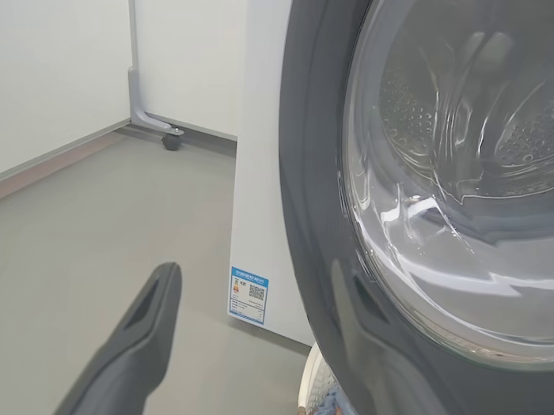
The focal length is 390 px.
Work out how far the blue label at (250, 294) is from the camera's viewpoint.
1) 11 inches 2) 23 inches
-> 2
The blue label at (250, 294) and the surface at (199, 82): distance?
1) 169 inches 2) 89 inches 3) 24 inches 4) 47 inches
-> 3
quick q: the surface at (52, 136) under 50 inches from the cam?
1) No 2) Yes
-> 2
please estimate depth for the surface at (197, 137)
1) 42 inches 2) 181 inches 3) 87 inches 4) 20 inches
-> 1
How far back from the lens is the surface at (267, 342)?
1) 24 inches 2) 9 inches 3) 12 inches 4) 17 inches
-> 1
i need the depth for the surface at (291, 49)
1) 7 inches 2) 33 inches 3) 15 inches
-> 3
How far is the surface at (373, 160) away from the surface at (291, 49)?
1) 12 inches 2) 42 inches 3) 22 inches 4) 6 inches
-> 4
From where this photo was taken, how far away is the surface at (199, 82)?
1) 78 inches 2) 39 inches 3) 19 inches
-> 2
